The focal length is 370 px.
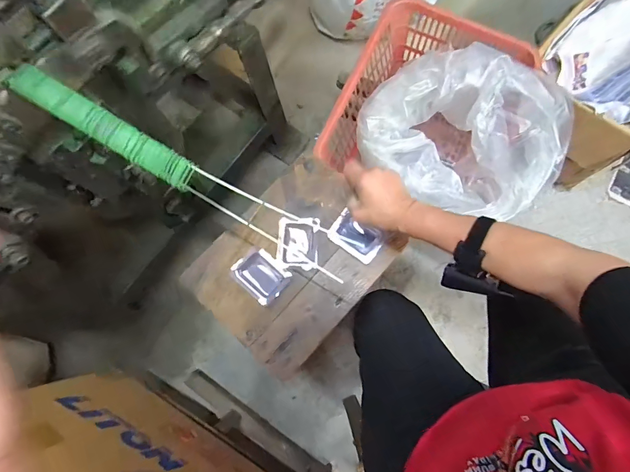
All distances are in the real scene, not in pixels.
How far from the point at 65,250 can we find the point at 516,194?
103.0cm

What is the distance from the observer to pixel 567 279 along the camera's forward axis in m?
0.355

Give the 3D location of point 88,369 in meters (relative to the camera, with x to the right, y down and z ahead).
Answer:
(-0.641, 0.382, 1.128)

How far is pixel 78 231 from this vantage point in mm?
932

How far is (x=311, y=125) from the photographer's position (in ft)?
4.012

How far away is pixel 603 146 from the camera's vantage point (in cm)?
90.7

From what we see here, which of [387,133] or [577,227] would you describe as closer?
[387,133]

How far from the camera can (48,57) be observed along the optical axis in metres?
0.473

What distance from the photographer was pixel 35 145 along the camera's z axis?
56.9 cm

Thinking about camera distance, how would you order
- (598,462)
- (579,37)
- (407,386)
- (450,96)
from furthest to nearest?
(579,37) → (450,96) → (407,386) → (598,462)

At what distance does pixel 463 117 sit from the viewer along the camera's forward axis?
0.740 meters

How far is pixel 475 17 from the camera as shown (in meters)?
1.708

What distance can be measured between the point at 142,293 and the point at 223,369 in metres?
0.300

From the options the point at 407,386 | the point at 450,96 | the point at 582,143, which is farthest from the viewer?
the point at 582,143

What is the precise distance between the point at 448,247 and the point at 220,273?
383 millimetres

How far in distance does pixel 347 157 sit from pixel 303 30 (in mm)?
701

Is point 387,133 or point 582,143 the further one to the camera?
point 582,143

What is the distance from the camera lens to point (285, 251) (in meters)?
0.627

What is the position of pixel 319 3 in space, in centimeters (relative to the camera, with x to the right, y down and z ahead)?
(1.9, -73.7, 116.3)

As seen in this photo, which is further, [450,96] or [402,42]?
[402,42]

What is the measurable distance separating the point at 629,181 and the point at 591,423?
1360 millimetres

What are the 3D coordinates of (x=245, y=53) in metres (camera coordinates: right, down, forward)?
(-0.145, -0.393, 0.807)

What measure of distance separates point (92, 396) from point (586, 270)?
77.6 centimetres
